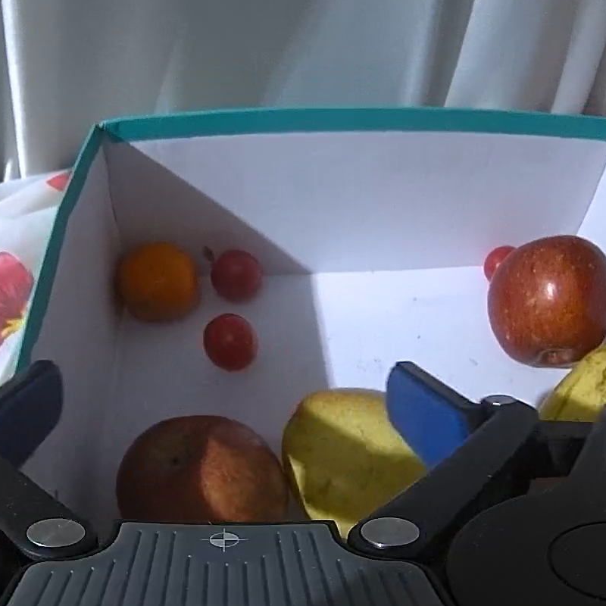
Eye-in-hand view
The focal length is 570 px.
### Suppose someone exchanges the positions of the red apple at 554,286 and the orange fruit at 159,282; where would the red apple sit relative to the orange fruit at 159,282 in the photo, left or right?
left

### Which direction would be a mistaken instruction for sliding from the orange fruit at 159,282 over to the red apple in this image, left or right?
left

